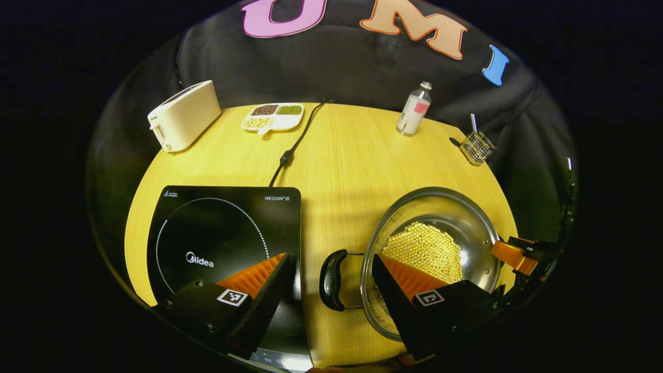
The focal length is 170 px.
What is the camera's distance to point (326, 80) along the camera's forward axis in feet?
1.382

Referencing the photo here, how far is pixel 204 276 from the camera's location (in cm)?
12.8

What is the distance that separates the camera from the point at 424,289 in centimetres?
7.8

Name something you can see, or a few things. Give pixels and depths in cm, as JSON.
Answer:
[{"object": "pot", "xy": [430, 248], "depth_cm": 22.1}]

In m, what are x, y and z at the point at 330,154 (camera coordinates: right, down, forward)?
(-0.001, -0.083, 0.343)

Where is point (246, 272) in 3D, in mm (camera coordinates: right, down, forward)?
(-67, 75, 104)

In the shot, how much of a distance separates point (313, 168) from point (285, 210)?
0.451ft

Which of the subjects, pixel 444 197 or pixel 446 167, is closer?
pixel 444 197

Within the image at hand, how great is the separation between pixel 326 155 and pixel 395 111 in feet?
1.331

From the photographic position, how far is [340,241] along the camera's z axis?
0.775ft

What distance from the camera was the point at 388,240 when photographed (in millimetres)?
223

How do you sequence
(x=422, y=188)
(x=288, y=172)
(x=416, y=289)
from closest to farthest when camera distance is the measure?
1. (x=416, y=289)
2. (x=422, y=188)
3. (x=288, y=172)

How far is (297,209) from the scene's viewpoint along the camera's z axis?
0.208 meters

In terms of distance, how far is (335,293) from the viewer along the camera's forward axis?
0.133m

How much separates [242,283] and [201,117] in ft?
1.577

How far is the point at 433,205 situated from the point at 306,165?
244 mm

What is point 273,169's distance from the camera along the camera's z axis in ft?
0.998

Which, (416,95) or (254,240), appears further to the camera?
(416,95)
